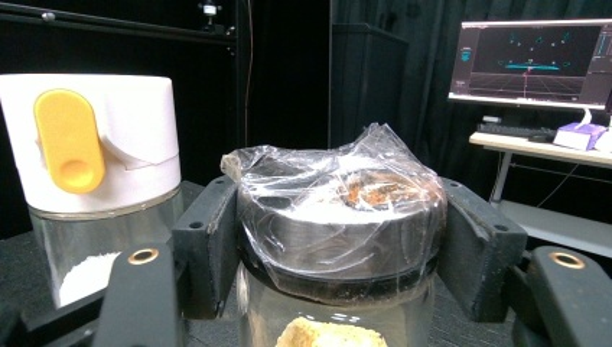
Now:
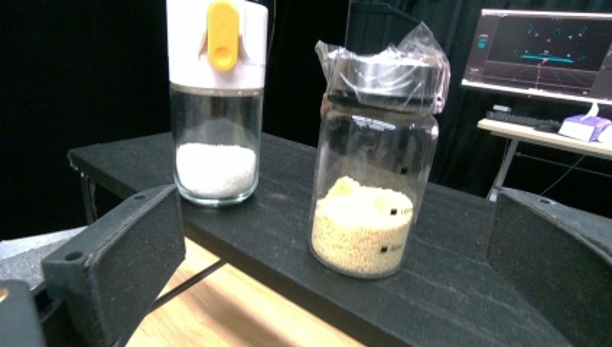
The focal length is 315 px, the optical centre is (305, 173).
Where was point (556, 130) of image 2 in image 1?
[550, 140]
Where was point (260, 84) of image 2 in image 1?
[172, 184]
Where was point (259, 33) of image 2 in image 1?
[150, 121]
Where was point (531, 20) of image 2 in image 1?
[512, 30]
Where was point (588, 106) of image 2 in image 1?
[579, 112]
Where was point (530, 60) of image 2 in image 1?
[515, 69]
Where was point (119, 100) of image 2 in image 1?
hidden
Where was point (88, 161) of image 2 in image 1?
out of view
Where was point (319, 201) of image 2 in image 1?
out of view
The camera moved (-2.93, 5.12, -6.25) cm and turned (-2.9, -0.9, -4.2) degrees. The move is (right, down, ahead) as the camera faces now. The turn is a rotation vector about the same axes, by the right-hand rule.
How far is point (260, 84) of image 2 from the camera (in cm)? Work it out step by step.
In image 1: (172, 184)
Lens distortion: small
Corrected for the turn = (172, 184) rotated by (2.9, 0.9, 4.2) degrees = (178, 159)
Parallax in x = 178 - 260 = -82 px
Pixels from centre = 178 - 305 = -127 px
Depth = (focal length * move right - pixels from centre * move ahead) / parallax = (315 * (-2.93) - (-127) * (-6.25)) / (-82) = (-922.95 - 793.75) / (-82) = -1716.7 / (-82) = 20.9 cm
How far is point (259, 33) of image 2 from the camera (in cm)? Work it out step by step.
In image 1: (150, 121)
Lens distortion: small
Corrected for the turn = (150, 121) rotated by (2.9, 0.9, 4.2) degrees = (159, 94)
Parallax in x = 159 - 259 = -100 px
Pixels from centre = 159 - 305 = -146 px
Depth = (focal length * move right - pixels from centre * move ahead) / parallax = (315 * (-2.93) - (-146) * (-6.25)) / (-100) = (-922.95 - 912.5) / (-100) = -1835.45 / (-100) = 18.4 cm
